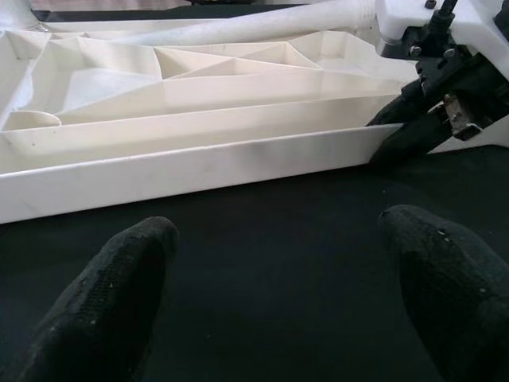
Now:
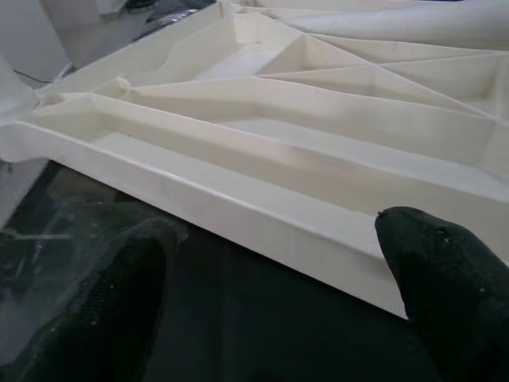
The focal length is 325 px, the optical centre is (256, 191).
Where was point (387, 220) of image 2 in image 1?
on the gripper
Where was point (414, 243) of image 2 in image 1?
on the gripper
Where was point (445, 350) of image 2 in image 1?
on the gripper
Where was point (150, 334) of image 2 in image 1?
on the gripper
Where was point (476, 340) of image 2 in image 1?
on the gripper
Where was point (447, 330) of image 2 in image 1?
on the gripper
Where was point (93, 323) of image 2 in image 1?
on the gripper
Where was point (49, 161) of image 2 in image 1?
out of view
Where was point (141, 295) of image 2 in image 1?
on the gripper
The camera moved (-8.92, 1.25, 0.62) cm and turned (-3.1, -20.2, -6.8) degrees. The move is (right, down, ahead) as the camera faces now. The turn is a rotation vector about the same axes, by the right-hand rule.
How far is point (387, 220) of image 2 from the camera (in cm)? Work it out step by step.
In image 1: it moves with the camera, so can't triangulate
Depth ≈ 9.2 cm
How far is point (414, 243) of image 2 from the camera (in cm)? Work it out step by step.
In image 1: it moves with the camera, so can't triangulate
Depth ≈ 7.8 cm
